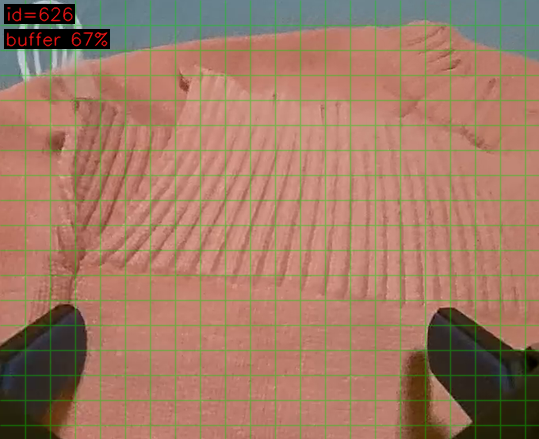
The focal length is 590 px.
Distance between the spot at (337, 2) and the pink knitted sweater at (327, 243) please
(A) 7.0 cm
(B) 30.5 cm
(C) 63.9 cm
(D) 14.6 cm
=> (D)
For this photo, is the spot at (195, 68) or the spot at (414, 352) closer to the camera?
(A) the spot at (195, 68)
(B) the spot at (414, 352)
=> (B)
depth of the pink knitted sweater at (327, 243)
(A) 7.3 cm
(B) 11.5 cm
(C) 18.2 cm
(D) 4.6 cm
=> (C)
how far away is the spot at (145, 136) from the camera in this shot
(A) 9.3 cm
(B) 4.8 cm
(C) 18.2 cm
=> (C)
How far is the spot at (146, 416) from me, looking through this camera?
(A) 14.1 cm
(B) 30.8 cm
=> (A)
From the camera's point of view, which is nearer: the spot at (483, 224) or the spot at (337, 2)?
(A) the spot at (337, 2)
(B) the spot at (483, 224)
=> (B)
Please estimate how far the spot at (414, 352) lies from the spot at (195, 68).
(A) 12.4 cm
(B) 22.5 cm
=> (A)
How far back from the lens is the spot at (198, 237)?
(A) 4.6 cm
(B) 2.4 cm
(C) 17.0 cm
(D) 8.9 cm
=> (C)
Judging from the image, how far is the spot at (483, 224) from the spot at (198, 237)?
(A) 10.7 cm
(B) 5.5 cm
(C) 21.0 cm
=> (A)
